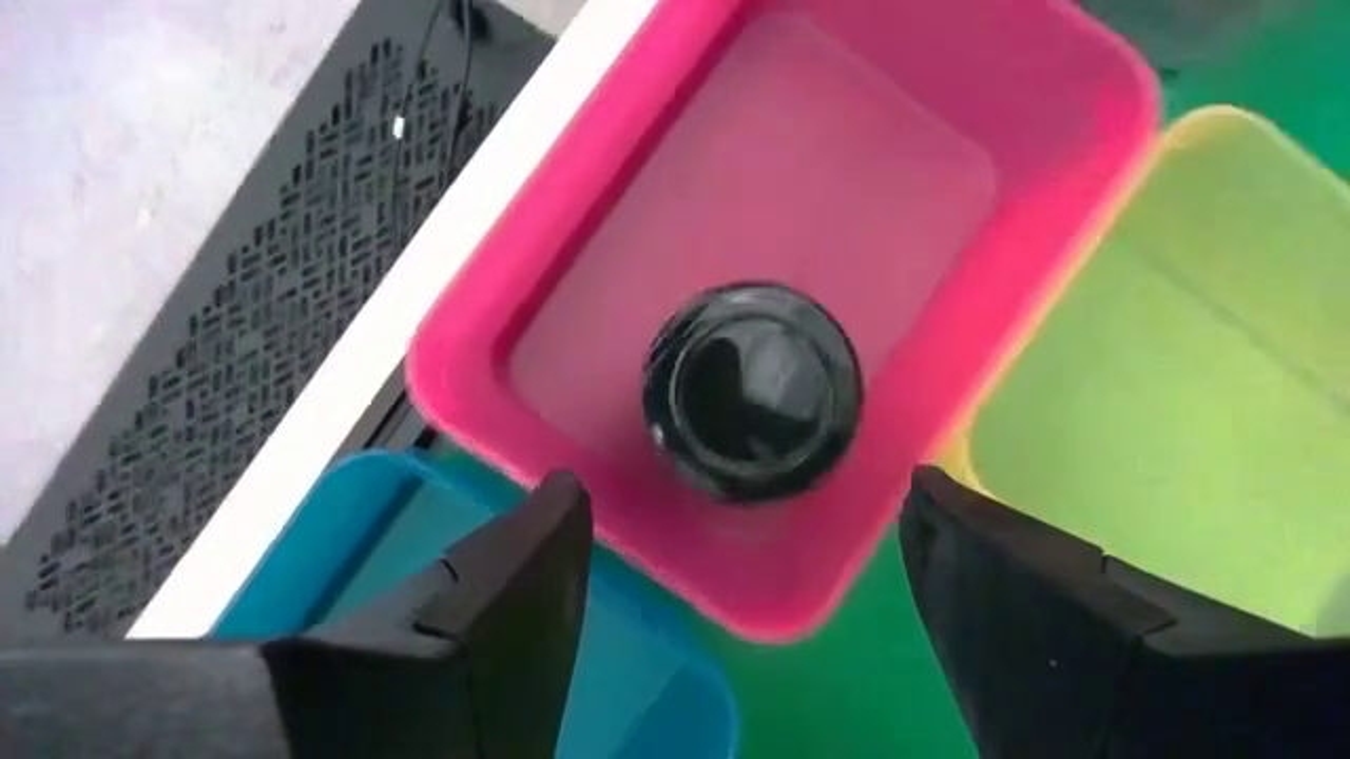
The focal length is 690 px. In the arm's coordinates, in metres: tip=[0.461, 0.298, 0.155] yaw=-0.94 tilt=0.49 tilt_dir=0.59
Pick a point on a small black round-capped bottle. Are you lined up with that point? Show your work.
Small black round-capped bottle: pixel (754, 395)
Where the gripper would land: (730, 500)
Gap right in the picture: about 0.005 m
Gap up in the picture: about 0.020 m
Picture right, in the arm's axes = (cos(yaw), sin(yaw)) = (cos(-0.94), sin(-0.94)) = (0.590, -0.808)
Picture up, in the arm's axes = (-sin(yaw), cos(yaw)) = (0.808, 0.590)
Move = gap right * picture right + gap up * picture up = 0.005 * (0.590, -0.808) + 0.020 * (0.808, 0.590) = (0.019, 0.008) m
Target = tip + move = (0.461, 0.298) + (0.019, 0.008) = (0.480, 0.306) m
Length of the move = sqrt(0.019^2 + 0.008^2) = 0.021 m
Lined up (within 0.02 m)? 0.021 >= 0.02, so no
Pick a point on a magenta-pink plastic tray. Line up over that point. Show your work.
Magenta-pink plastic tray: pixel (553, 340)
Where the gripper would land: (730, 500)
Gap right in the picture: about -0.052 m
Gap up in the picture: about 0.051 m
Picture right, in the arm's axes = (cos(yaw), sin(yaw)) = (cos(-0.94), sin(-0.94)) = (0.590, -0.808)
Picture up, in the arm's axes = (-sin(yaw), cos(yaw)) = (0.808, 0.590)
Move = gap right * picture right + gap up * picture up = -0.052 * (0.590, -0.808) + 0.051 * (0.808, 0.590) = (0.011, 0.072) m
Target = tip + move = (0.461, 0.298) + (0.011, 0.072) = (0.472, 0.370) m
Length of the move = sqrt(0.011^2 + 0.072^2) = 0.073 m
Lined up before the move (within 0.02 m)? 0.073 >= 0.02, so no
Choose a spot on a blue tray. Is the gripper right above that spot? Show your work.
Blue tray: pixel (349, 553)
Where the gripper would land: (730, 500)
Gap right in the picture: about -0.117 m
Gap up in the picture: about -0.020 m
Picture right, in the arm's axes = (cos(yaw), sin(yaw)) = (cos(-0.94), sin(-0.94)) = (0.590, -0.808)
Picture up, in the arm's axes = (-sin(yaw), cos(yaw)) = (0.808, 0.590)
Move = gap right * picture right + gap up * picture up = -0.117 * (0.590, -0.808) + (-0.020) * (0.808, 0.590) = (-0.085, 0.083) m
Target = tip + move = (0.461, 0.298) + (-0.085, 0.083) = (0.376, 0.381) m
Length of the move = sqrt((-0.085)^2 + 0.083^2) = 0.119 m
Lined up (within 0.02 m)? 0.119 >= 0.02, so no
